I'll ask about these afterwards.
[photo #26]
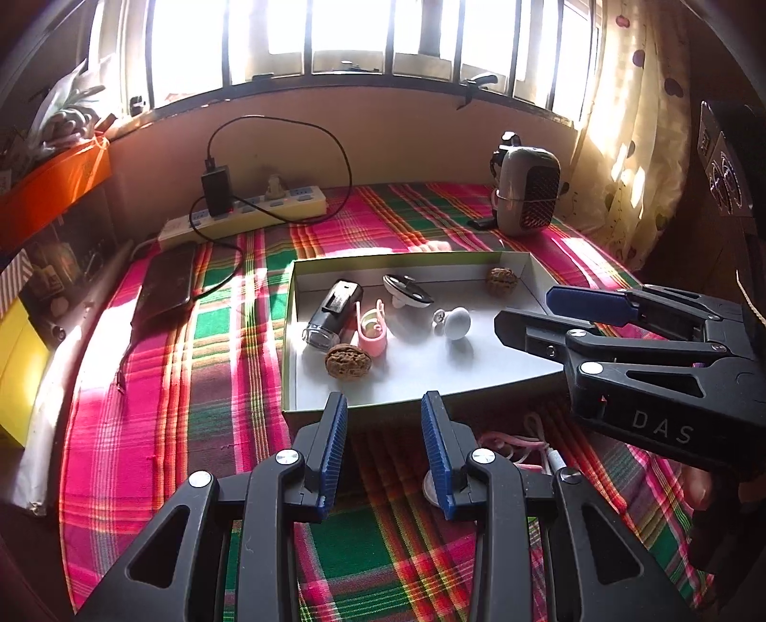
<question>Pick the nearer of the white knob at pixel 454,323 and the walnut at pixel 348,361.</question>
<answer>The walnut.</answer>
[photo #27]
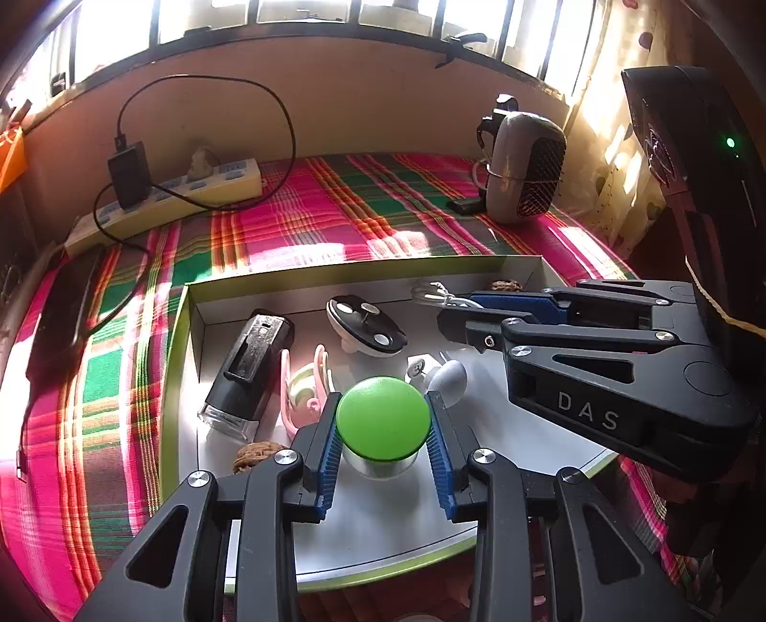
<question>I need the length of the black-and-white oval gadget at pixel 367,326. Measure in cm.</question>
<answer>Approximately 4.5 cm.</answer>
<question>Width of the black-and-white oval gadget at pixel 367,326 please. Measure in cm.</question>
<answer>Approximately 3.0 cm.</answer>
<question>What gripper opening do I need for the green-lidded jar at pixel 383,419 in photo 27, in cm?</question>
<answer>Approximately 3.3 cm.</answer>
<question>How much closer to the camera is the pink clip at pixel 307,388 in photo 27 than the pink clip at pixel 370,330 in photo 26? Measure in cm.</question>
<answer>9.5 cm.</answer>
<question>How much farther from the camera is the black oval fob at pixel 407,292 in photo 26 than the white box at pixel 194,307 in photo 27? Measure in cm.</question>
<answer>9.9 cm.</answer>
